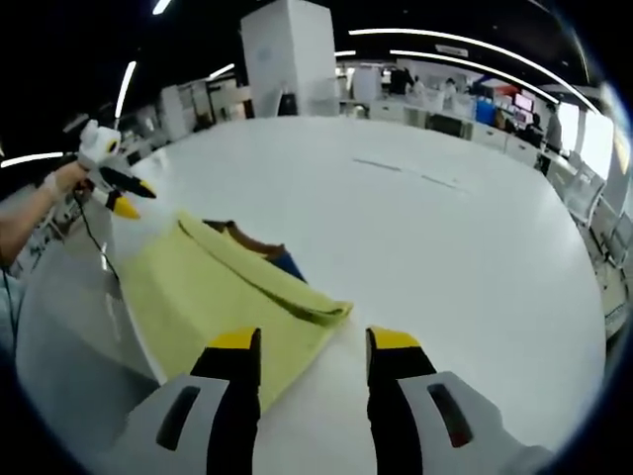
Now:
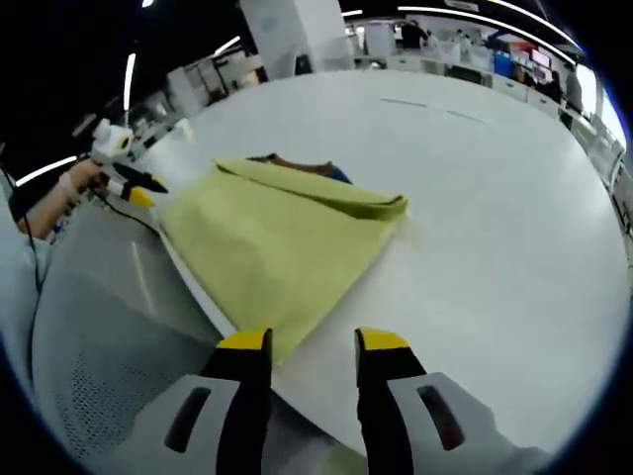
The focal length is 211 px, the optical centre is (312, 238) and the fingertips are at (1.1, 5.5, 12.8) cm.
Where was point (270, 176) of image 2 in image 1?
[224, 251]
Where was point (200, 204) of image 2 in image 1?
[156, 266]
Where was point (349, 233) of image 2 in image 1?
[289, 333]
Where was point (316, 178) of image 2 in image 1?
[267, 266]
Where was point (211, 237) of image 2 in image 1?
[162, 306]
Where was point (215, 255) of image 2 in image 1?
[163, 332]
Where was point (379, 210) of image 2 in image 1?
[319, 316]
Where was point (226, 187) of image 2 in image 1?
[182, 252]
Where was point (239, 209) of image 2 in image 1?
[190, 283]
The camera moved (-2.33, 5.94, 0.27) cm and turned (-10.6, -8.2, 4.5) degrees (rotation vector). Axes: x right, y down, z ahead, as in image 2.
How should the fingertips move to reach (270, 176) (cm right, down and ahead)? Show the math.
Same point in image 1: (224, 251)
Lens distortion: too large to triangulate
Depth: about 27.9 cm
Right of the camera: about -5.9 cm
Down from the camera: about -8.6 cm
From the fingertips = (right, down, depth) - fingertips = (-5.9, -8.6, 27.9) - (1.1, 5.5, 12.8) = (-7.0, -14.1, 15.1) cm
Between the fingers? no
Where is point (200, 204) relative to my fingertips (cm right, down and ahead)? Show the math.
Same point in image 1: (156, 266)
Lens distortion: too large to triangulate
Depth: about 28.3 cm
Right of the camera: about -17.0 cm
Down from the camera: about -5.2 cm
From the fingertips = (right, down, depth) - fingertips = (-17.0, -5.2, 28.3) - (1.1, 5.5, 12.8) = (-18.1, -10.7, 15.5) cm
Between the fingers? no
